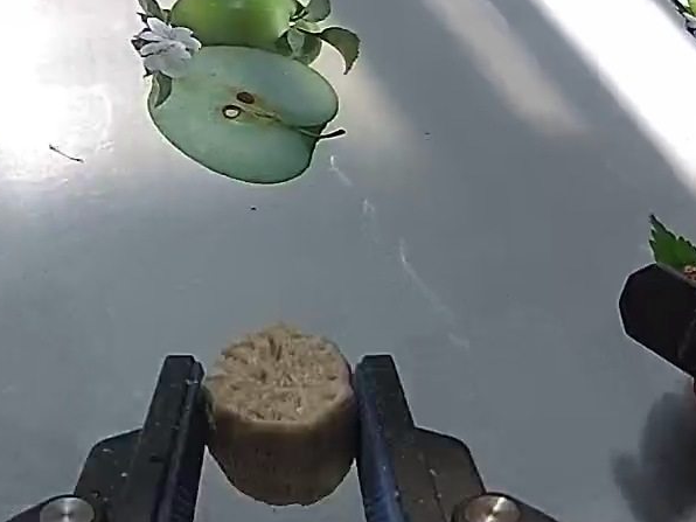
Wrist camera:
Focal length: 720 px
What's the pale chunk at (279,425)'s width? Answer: 2.3 cm
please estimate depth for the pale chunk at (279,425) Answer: 10.6 cm
